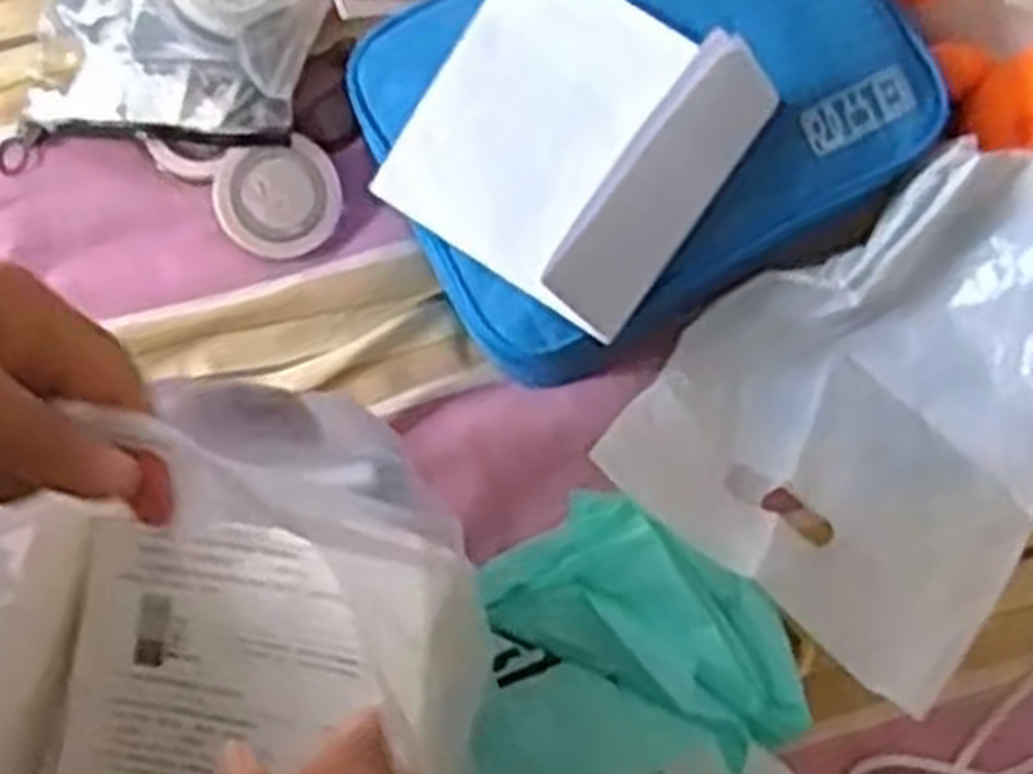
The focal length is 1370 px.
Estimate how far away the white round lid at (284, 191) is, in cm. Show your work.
Opposite edges: (210, 198), (344, 198)
True size ~ 7.4 cm
Apparent size = 344 - 210 = 134 px
Distance = focal length * true size / apparent size = 1370 * 7.4 / 134 = 75.7 cm
